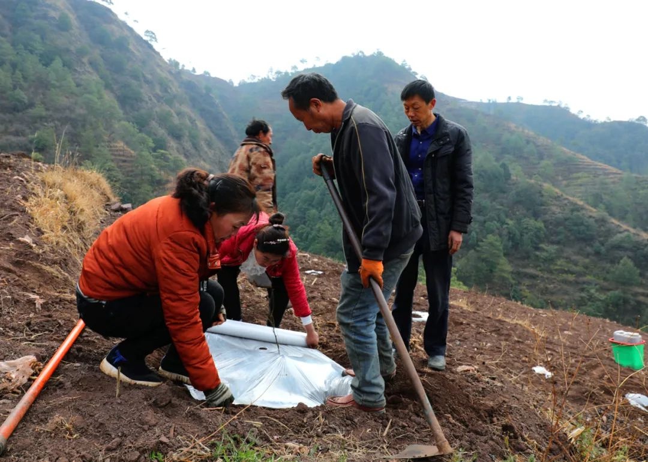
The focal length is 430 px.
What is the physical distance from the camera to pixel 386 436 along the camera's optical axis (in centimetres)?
190

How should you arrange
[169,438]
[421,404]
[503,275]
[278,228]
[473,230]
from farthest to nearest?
[473,230], [503,275], [278,228], [421,404], [169,438]

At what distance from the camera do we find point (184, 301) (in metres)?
1.76

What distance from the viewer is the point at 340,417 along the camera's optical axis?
78.0 inches

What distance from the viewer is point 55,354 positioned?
2.08m

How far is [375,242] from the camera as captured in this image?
181 centimetres

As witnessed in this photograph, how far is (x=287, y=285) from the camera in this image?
263 centimetres

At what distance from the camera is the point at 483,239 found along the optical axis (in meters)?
34.3

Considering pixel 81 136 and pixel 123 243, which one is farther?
pixel 81 136

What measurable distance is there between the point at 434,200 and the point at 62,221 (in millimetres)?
3602

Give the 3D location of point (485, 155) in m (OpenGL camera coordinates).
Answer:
(17.20, 8.01, -45.97)

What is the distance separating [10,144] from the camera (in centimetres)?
2900

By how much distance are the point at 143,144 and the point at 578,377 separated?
130 ft

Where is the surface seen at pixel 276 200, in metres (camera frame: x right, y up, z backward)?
(-0.44, 0.28, -3.98)

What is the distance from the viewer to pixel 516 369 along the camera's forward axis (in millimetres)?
3588

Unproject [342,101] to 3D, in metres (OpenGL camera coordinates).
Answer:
(0.09, 0.60, -2.00)

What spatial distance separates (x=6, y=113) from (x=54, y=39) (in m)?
17.2

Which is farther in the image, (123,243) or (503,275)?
(503,275)

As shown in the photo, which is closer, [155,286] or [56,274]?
[155,286]

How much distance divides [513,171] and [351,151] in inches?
2017

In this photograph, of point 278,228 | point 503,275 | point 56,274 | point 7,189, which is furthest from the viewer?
point 503,275

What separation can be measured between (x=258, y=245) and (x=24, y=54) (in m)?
47.2

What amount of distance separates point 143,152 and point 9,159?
94.7 feet
